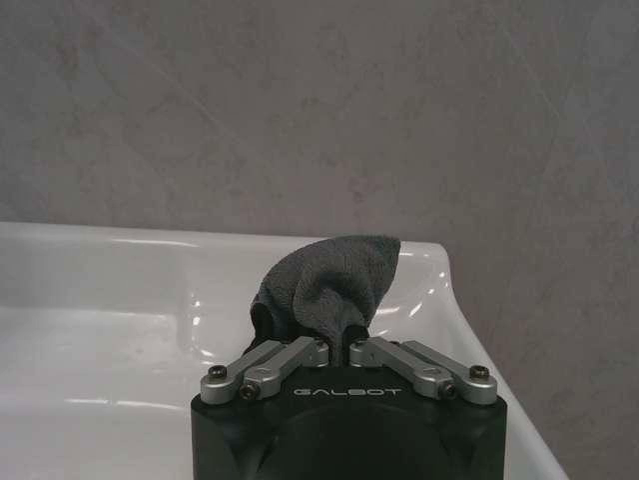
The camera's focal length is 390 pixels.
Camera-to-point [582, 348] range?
41.2 cm

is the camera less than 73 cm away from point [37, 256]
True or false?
true

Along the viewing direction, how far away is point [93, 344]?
29.7 cm

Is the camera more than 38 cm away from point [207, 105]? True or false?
false

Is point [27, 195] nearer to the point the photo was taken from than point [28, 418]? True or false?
false

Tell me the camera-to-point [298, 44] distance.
27.7 cm

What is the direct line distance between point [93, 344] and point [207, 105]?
20.3 cm

